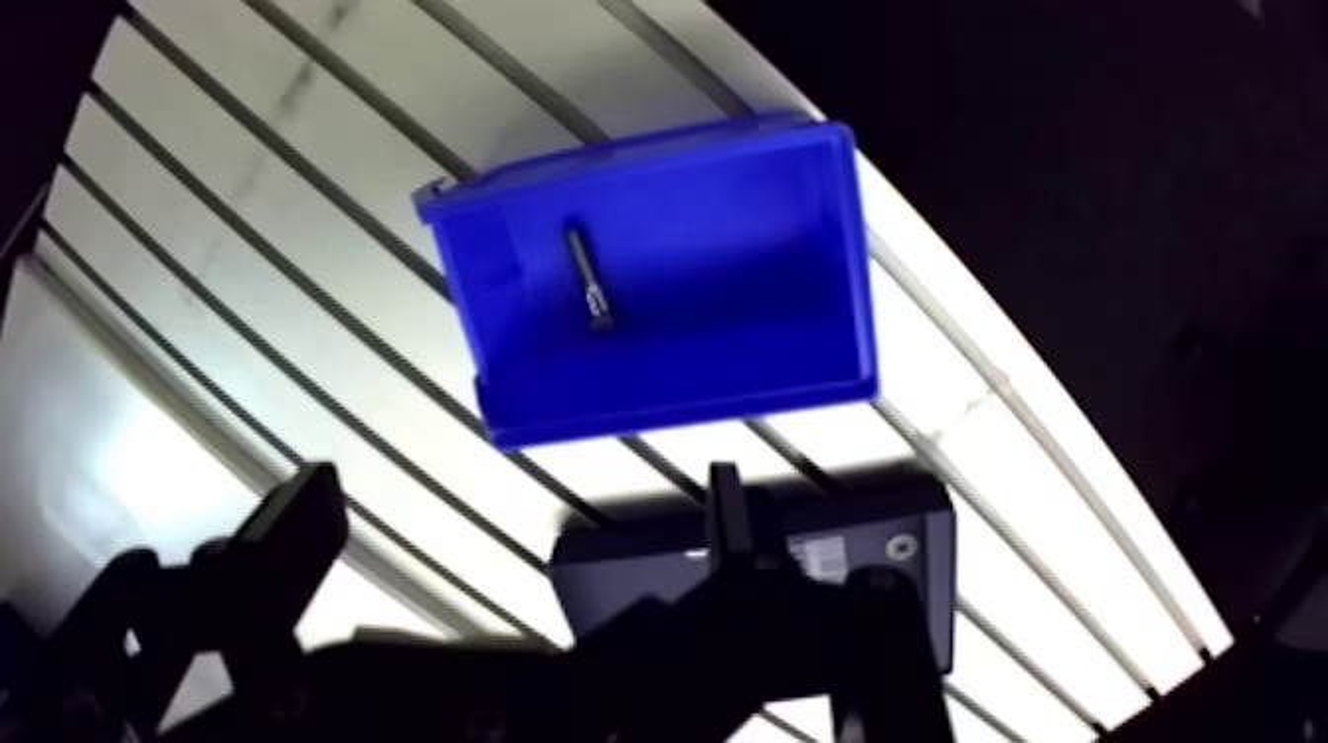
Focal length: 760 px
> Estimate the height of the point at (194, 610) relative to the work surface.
around 24.2cm
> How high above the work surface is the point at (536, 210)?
around 0.0cm
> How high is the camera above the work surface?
around 32.0cm
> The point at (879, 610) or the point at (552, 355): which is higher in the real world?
the point at (879, 610)
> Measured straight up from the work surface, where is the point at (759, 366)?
around 4.8cm
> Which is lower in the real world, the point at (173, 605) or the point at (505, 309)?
the point at (505, 309)
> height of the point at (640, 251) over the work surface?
around 0.0cm
